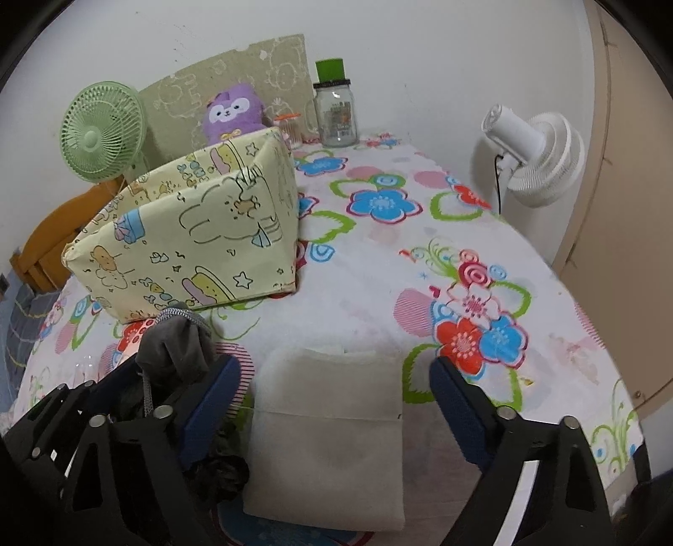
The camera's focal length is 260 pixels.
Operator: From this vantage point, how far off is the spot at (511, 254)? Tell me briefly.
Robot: Roughly 18.8 centimeters.
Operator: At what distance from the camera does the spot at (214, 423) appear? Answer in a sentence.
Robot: That's 7.8 centimeters.
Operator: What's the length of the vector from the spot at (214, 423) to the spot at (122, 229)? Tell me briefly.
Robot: Approximately 13.6 centimeters.
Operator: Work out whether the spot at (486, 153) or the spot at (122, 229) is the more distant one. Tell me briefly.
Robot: The spot at (486, 153).
